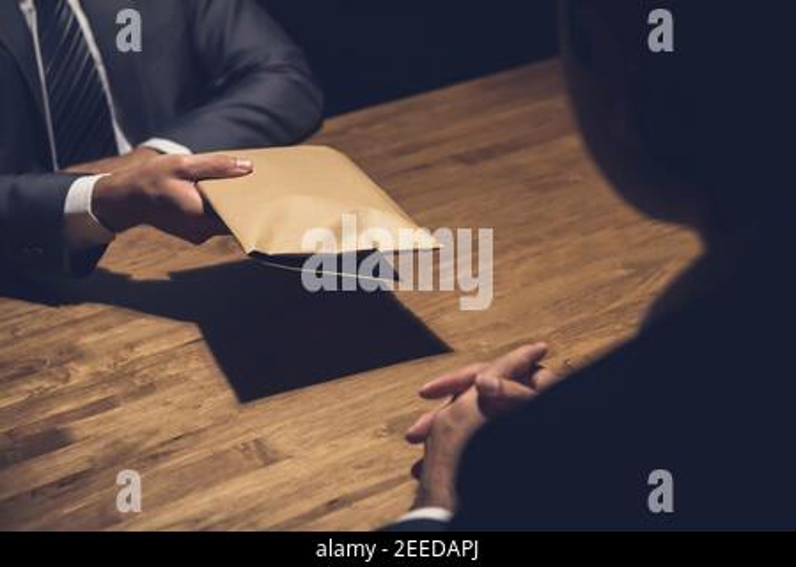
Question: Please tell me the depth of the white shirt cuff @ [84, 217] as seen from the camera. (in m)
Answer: approx. 1.68 metres

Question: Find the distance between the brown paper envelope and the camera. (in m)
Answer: approx. 1.45 metres

